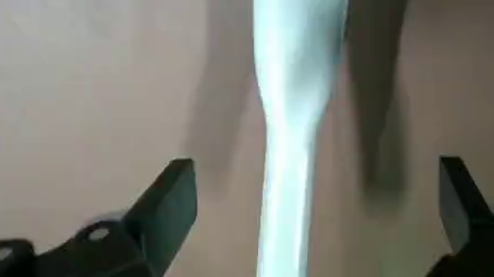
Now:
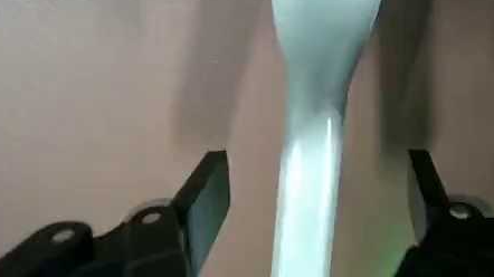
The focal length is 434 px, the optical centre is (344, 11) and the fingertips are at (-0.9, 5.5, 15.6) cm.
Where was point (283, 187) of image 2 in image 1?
[263, 215]
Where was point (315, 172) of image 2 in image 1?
[291, 188]
